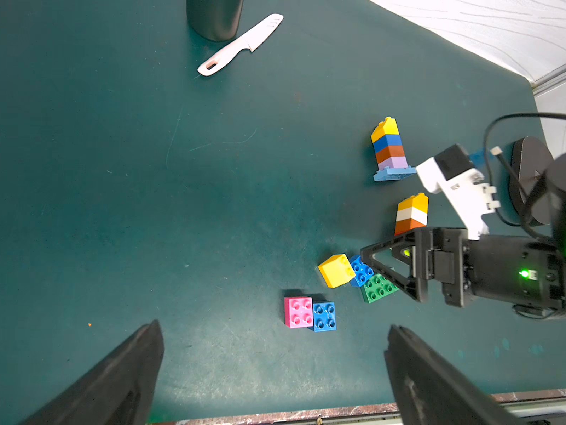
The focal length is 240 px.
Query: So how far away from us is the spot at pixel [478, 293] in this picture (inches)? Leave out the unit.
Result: 9.4
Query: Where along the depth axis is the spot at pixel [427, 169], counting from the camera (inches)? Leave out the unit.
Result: 10.3
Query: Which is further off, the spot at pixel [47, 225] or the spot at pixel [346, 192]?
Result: spot at pixel [346, 192]
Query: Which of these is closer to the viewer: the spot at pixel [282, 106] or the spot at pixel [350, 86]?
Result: spot at pixel [282, 106]
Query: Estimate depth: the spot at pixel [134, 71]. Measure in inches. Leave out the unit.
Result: 12.1
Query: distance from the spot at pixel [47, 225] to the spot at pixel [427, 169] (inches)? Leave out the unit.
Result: 16.2
